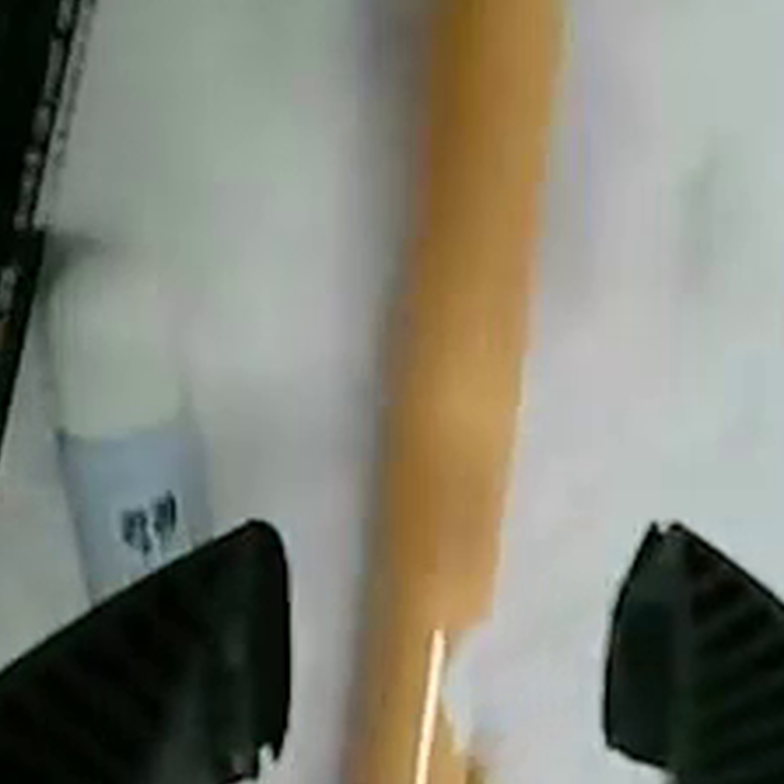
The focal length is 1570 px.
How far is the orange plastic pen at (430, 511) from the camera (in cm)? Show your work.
Actual size ≈ 1.2 cm
Edges: (376, 506), (502, 518)
Size in pixels = sqrt((502 - 376)^2 + (518 - 506)^2) = 127 px
Depth = focal length * actual size / size in pixels = 1570 * 1.2 / 127 = 14.8 cm
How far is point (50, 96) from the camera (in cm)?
13.1
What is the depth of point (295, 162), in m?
0.142
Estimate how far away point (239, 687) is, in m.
0.118
